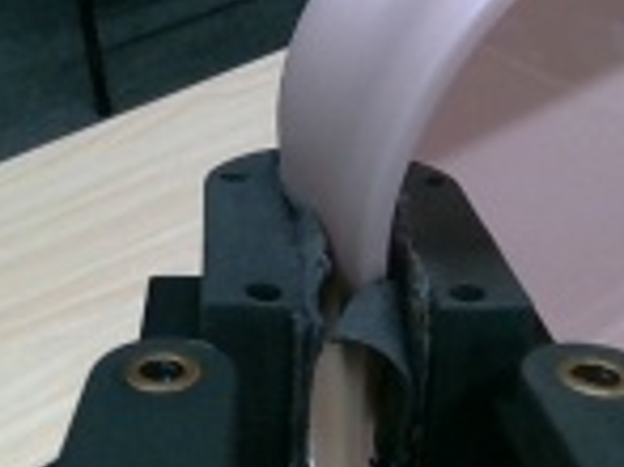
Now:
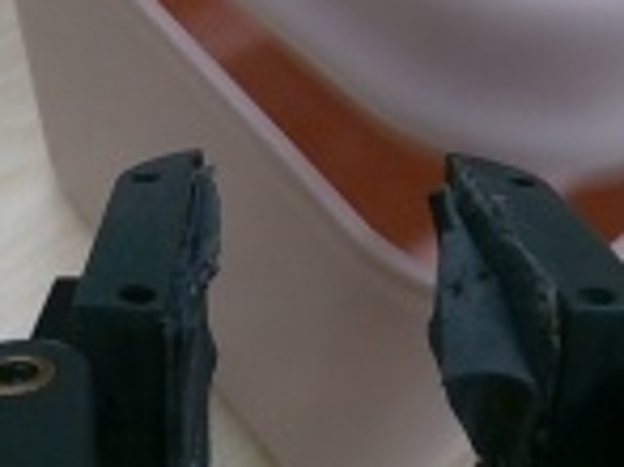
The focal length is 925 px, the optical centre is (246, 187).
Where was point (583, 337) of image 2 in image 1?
on the gripper
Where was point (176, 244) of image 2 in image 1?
on the gripper
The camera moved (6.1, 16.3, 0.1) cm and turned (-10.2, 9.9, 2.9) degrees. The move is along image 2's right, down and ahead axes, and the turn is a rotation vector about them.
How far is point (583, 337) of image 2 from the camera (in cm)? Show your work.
In image 1: it moves with the camera, so can't triangulate
Estimated depth ~ 7.4 cm
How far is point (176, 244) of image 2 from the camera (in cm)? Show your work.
In image 1: it moves with the camera, so can't triangulate
Estimated depth ~ 8.4 cm
